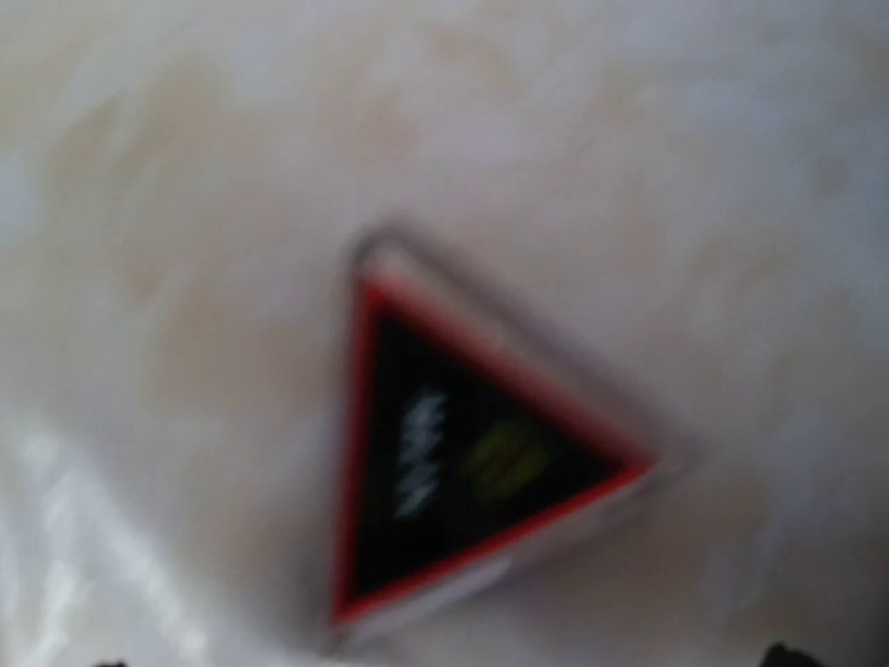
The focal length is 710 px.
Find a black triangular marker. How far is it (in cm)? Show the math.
Position in the image: (470, 455)
Endpoints: (348, 452), (643, 474)
Apparent size = √((643 - 348)² + (474 - 452)²) = 296 px
True size ≈ 5.2 cm
Depth = focal length · true size / apparent size = 710 · 5.2 / 296 = 12.5 cm
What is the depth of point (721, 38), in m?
0.125
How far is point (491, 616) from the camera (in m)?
0.122
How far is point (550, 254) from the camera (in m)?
0.124
